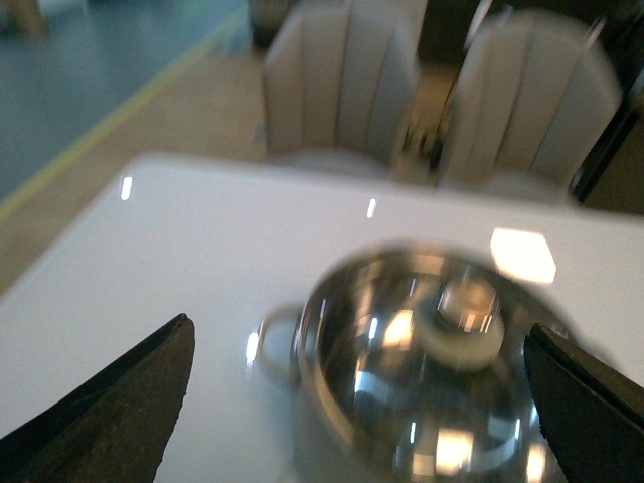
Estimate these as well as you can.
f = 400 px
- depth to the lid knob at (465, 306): 291 mm
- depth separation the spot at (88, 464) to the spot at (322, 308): 293 mm
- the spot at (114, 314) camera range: 504 mm
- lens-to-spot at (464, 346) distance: 292 mm
